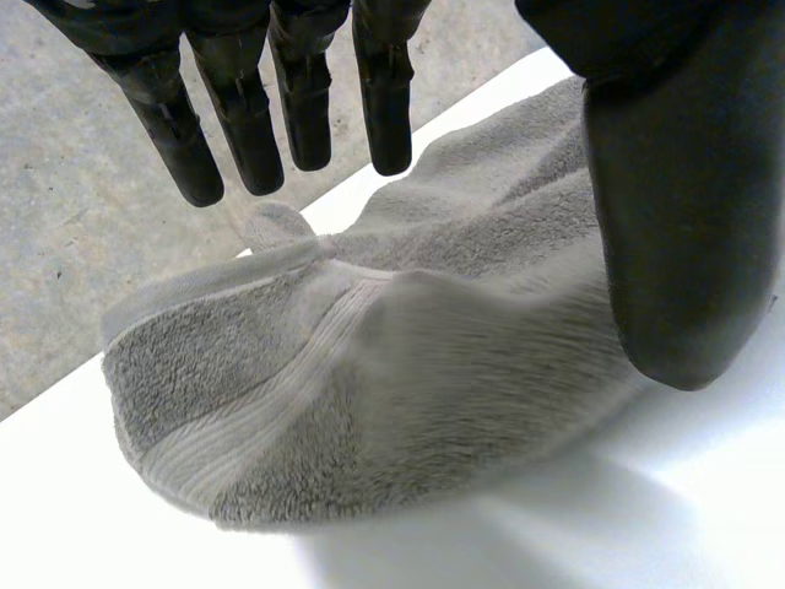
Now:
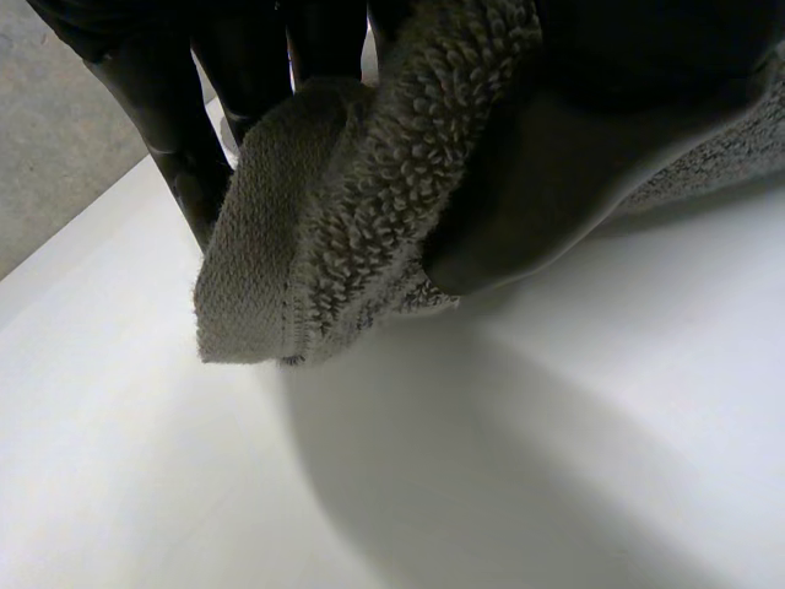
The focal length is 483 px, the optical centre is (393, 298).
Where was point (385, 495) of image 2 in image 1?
out of view
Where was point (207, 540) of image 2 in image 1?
out of view
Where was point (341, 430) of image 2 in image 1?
out of view
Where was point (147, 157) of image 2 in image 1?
[79, 369]
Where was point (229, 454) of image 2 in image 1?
out of view
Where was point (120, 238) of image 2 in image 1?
out of view
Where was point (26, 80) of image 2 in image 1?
out of view
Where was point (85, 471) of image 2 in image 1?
out of view
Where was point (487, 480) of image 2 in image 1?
out of view
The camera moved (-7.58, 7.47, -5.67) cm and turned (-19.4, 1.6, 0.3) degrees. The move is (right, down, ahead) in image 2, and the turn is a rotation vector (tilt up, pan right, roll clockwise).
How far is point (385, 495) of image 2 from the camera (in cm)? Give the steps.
In image 1: out of view, so can't triangulate
Estimated depth ≈ 18.0 cm
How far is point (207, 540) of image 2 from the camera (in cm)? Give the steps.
In image 1: out of view, so can't triangulate
Estimated depth ≈ 20.0 cm
